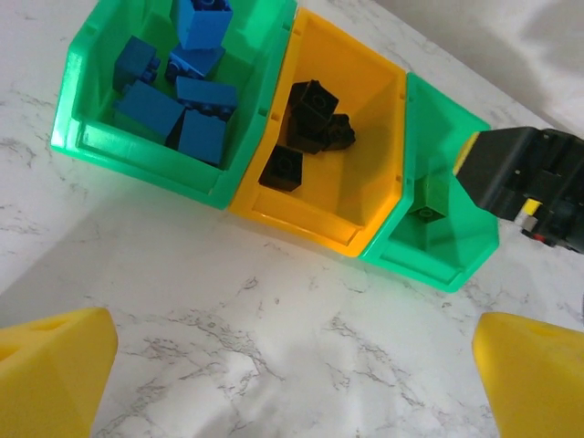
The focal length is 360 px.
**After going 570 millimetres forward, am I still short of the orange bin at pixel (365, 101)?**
No

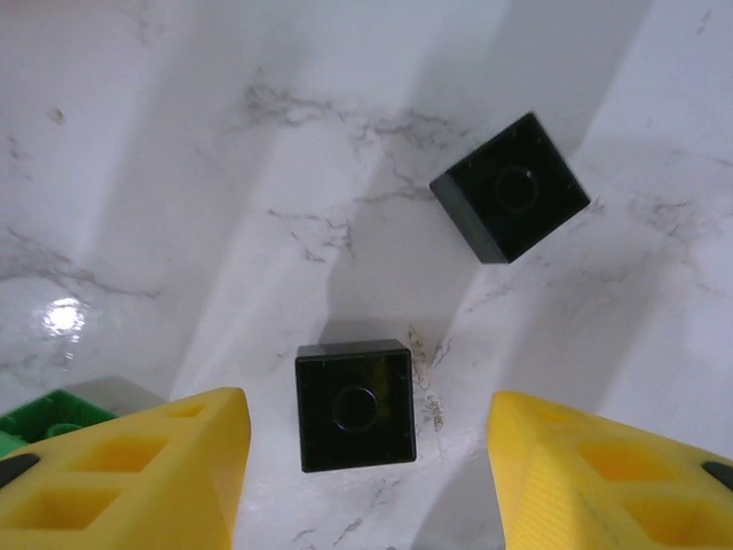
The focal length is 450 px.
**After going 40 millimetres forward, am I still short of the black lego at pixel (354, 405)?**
No

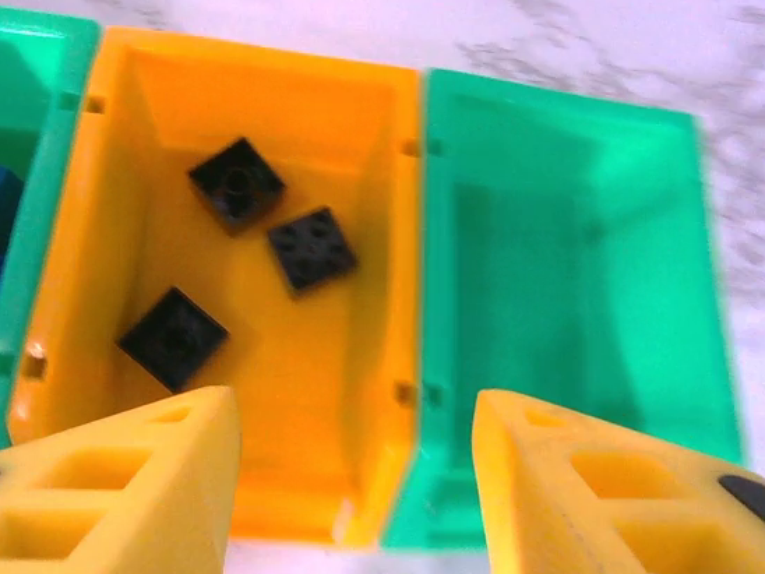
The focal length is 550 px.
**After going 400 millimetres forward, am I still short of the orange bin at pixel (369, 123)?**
No

